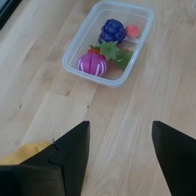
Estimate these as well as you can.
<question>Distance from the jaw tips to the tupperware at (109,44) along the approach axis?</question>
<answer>approximately 238 mm</answer>
